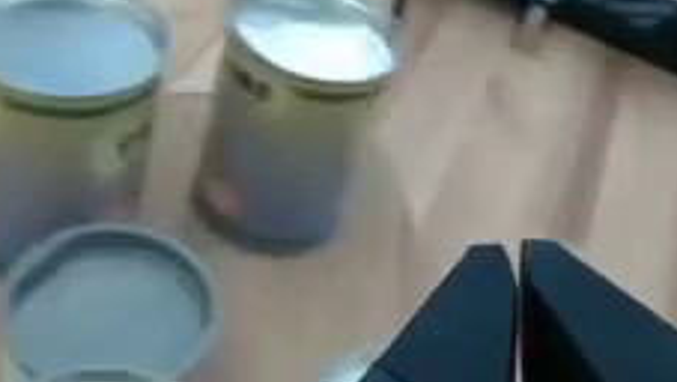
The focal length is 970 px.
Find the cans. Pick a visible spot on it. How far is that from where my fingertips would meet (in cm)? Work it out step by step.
Where the fingertips would meet: at (513, 286), depth ≈ 11.0 cm
Cans: at (305, 108), depth ≈ 34.9 cm
Ahead = object depth - fingertip depth = 34.9 - 11.0 = 23.9 cm
Right of the fingertips ≈ -5.3 cm
Down from the fingertips ≈ -2.2 cm
Distance = √(ahead² + right² + down²) = √(23.9² + (-5.3)² + (-2.2)²) = 24.6 cm
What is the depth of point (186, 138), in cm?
43.9
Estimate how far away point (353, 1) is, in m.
0.383
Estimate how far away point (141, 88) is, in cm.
31.6
